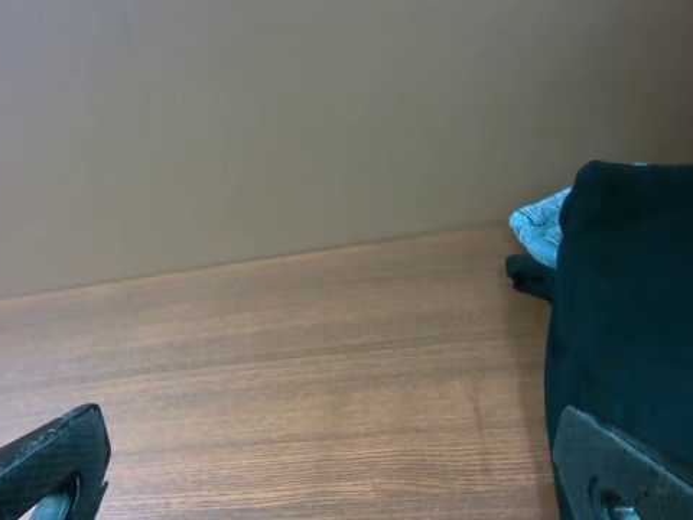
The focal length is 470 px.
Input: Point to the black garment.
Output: [679, 289]
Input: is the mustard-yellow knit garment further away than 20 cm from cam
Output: I don't see a mustard-yellow knit garment.
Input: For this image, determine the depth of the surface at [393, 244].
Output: 62.2 cm.
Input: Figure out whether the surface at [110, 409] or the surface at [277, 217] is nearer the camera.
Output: The surface at [110, 409], I think.
